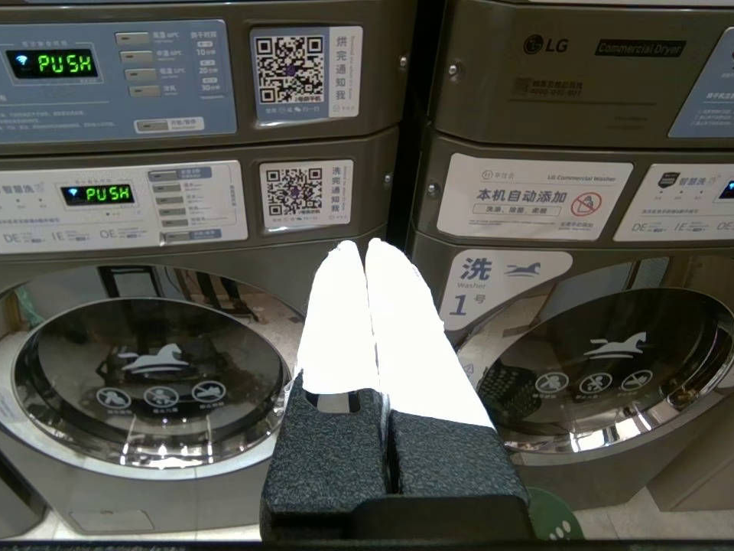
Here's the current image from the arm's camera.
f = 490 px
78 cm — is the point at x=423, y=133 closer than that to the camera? yes
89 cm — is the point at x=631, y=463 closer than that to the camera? no
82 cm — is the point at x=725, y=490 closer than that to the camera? no
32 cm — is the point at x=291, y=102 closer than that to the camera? no
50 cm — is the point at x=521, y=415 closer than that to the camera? no
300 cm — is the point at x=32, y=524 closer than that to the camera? yes
